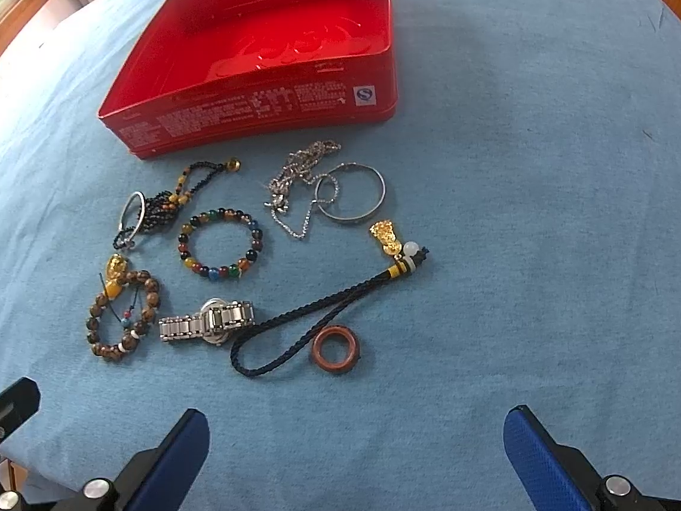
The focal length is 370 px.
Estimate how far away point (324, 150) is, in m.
0.254
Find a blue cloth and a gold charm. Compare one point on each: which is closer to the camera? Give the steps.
Blue cloth: at (610, 277), depth ≈ 21.3 cm
Gold charm: at (380, 230), depth ≈ 23.5 cm
Compare the depths: 21.3 < 23.5
Answer: blue cloth
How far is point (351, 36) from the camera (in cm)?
29.0
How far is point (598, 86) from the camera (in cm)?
25.1
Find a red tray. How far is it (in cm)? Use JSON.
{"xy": [278, 45], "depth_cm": 29.9}
